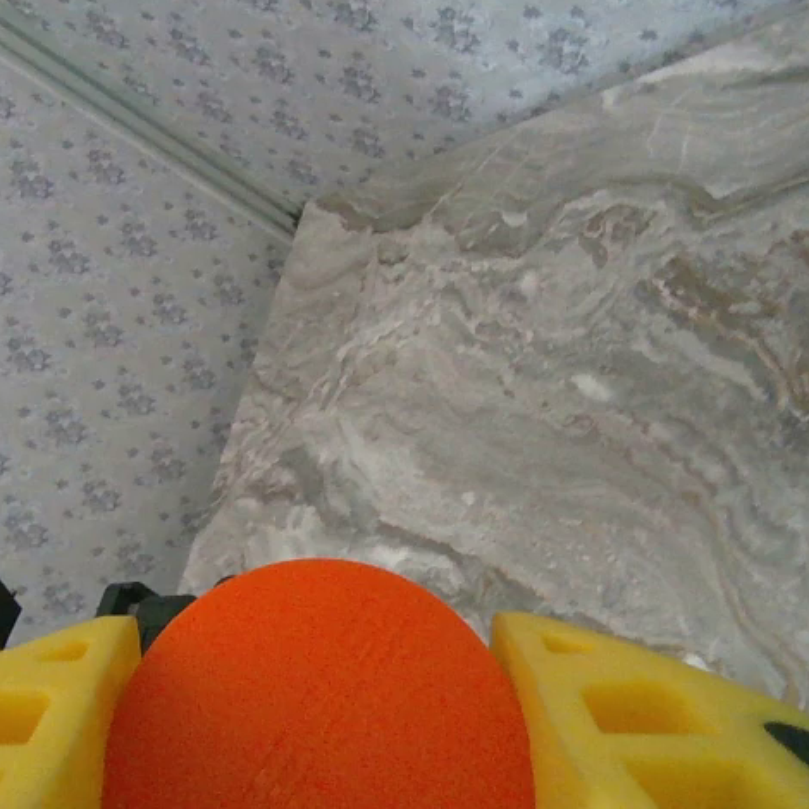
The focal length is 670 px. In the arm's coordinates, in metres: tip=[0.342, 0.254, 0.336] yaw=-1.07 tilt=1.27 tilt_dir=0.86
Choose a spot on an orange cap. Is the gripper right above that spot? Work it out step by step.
Orange cap: at (315, 684)
Going straight down, the gripper lands at: (312, 651)
Gap right in the picture ≈ 0.010 m
Gap up in the picture ≈ -0.008 m
Picture right, in the arm's axes = (cos(yaw), sin(yaw)) = (cos(-1.07), sin(-1.07)) = (0.480, -0.877)
Picture up, in the arm's axes = (-sin(yaw), cos(yaw)) = (0.877, 0.480)
Move = gap right · picture right + gap up · picture up = 0.010 · (0.480, -0.877) + (-0.008) · (0.877, 0.480) = (-0.002, -0.013) m
New position = tip + move = (0.342, 0.254) + (-0.002, -0.013) = (0.340, 0.241) m
Length of the move = √((-0.002)² + (-0.013)²) = 0.013 m
Lined up (within 0.02 m)? 0.013 < 0.02, so yes
